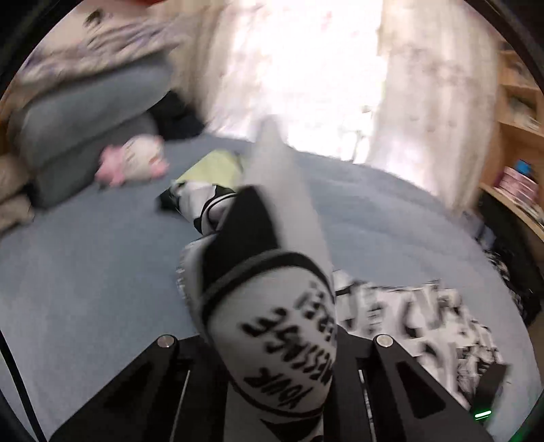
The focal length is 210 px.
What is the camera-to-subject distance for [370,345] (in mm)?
69

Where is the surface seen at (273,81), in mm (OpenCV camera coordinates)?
(11, -854, 976)

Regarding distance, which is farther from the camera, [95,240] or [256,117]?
[256,117]

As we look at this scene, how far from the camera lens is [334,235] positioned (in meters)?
0.43

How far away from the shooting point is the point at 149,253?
0.30 m

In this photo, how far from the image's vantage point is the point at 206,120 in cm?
113.9

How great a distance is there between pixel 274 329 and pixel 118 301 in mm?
274

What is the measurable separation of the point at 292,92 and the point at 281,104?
0.10 meters

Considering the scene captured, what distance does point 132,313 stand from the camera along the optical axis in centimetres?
20.7

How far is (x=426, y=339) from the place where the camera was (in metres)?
0.19

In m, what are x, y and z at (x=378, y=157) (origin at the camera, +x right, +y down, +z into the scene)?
(0.650, -0.441, 1.091)

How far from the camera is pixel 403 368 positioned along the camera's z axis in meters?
0.05

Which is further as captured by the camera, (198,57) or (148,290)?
(198,57)

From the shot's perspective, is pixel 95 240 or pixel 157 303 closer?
pixel 157 303

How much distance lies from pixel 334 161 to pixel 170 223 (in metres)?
0.89

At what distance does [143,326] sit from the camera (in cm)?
19.8

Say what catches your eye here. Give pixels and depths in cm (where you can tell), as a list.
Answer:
- garment (407, 317)
- pink-and-white plush toy (136, 160): 47.0 cm

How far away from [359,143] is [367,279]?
3.416 feet
